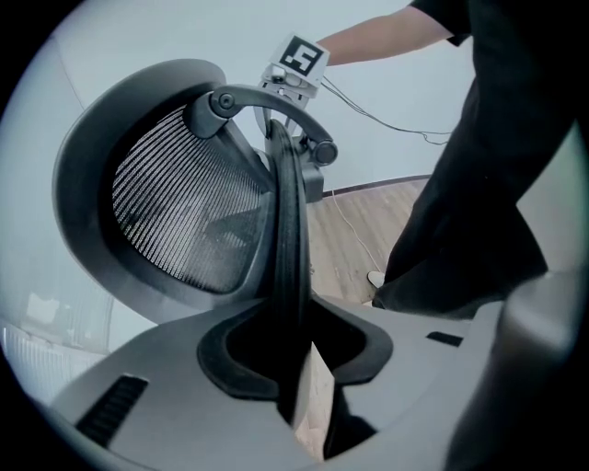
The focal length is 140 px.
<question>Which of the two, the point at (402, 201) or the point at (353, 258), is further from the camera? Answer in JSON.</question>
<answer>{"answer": "point at (402, 201)"}</answer>
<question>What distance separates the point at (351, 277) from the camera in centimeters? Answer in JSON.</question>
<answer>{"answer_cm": 105.1}</answer>
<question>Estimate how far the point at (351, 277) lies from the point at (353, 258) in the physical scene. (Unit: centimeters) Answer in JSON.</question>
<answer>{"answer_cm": 17.8}</answer>
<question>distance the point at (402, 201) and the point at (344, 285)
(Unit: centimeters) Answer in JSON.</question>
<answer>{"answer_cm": 125.1}</answer>
